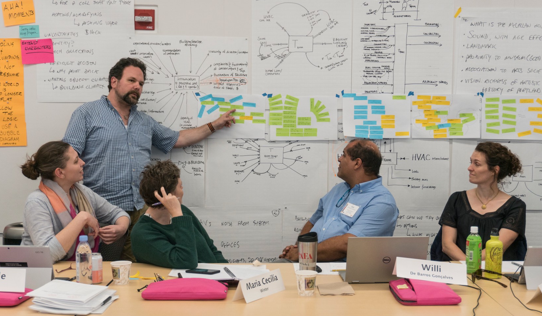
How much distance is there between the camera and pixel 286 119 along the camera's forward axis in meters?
3.57

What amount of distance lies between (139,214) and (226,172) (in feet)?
2.49

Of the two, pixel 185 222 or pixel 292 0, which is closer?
pixel 185 222

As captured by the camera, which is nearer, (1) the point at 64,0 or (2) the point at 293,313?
(2) the point at 293,313

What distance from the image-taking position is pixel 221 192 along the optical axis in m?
3.58

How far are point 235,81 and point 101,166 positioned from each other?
1.23 metres

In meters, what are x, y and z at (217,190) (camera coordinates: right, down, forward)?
(-0.44, 0.26, 3.58)

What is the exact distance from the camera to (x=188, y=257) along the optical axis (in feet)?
7.25

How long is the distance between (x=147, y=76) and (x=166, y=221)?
156 centimetres

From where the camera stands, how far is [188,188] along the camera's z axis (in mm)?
3566

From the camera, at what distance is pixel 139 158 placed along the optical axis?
10.8ft

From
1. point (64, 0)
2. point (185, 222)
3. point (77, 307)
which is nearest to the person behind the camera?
point (77, 307)

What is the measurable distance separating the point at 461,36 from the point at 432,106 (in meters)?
0.62

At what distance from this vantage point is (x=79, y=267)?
6.52 feet

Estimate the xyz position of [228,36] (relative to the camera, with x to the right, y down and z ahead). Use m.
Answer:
(-0.34, -0.98, 3.50)

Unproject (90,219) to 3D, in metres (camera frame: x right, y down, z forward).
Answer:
(-1.03, 0.35, 2.48)

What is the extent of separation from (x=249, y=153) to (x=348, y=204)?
98 centimetres

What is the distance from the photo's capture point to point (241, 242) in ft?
11.8

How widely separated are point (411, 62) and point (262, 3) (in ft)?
4.30

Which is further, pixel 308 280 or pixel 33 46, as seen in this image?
pixel 33 46

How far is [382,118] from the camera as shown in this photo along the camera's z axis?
3589mm

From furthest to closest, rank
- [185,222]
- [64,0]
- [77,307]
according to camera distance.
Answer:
[64,0]
[185,222]
[77,307]

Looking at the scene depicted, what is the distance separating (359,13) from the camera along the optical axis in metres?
3.54
